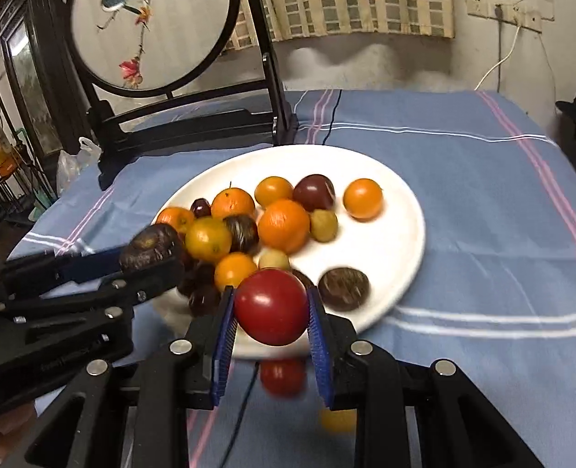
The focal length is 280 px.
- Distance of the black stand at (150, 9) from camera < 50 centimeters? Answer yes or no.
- yes
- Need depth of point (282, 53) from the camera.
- 89.0 centimeters
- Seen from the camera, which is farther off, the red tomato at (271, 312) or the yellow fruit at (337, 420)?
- the yellow fruit
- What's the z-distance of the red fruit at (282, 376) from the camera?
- 15.7 centimeters
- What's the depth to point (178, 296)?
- 22.2 centimeters
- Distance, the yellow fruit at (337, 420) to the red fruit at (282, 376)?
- 4.4 centimeters
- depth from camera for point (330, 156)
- 31.3 centimeters
